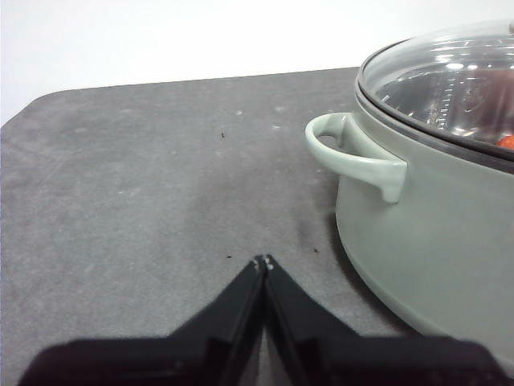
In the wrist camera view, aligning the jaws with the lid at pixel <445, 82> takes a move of 15 centimeters right and 5 centimeters up.
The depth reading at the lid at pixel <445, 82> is 31 centimeters.
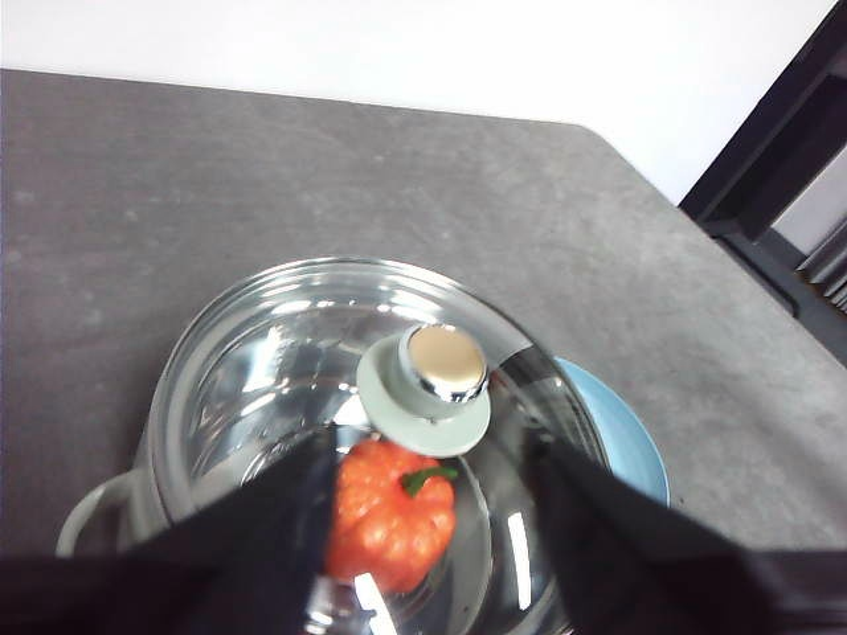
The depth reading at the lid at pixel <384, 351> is 29 centimeters.
